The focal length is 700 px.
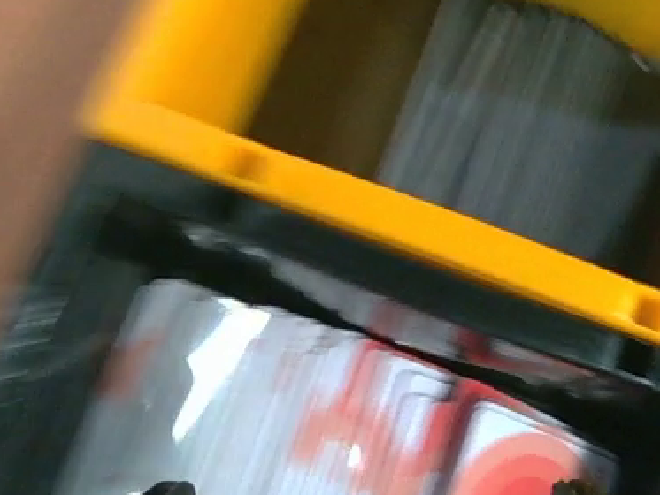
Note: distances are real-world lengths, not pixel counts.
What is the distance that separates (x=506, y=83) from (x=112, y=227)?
12.5 cm

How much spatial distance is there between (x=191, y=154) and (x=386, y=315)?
56 mm

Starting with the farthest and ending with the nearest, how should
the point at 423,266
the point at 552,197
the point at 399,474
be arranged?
1. the point at 552,197
2. the point at 399,474
3. the point at 423,266

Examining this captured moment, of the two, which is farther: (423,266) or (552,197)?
(552,197)

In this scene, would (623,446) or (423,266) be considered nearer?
(423,266)

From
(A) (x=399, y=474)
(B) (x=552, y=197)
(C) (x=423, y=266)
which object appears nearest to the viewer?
(C) (x=423, y=266)

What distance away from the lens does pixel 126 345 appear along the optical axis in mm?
186

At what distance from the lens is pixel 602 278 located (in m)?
0.138

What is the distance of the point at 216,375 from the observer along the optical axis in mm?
185

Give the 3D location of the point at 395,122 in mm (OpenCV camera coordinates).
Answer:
(20, -37, 208)

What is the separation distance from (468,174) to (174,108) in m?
0.087

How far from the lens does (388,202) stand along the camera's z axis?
5.61 inches

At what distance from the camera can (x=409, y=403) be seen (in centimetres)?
18.3

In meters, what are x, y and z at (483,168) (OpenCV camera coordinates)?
(0.046, -0.023, 0.205)

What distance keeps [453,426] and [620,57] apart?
0.127 metres

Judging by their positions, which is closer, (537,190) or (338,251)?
(338,251)

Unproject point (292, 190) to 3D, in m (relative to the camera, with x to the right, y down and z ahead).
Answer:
(-0.007, -0.012, 0.143)

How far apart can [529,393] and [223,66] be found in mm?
120

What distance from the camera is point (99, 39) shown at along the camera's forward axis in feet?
0.786

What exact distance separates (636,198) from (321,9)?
0.373ft

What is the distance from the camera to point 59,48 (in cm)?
23.9

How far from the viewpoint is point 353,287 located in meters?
0.147

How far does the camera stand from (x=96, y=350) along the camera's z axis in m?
0.179
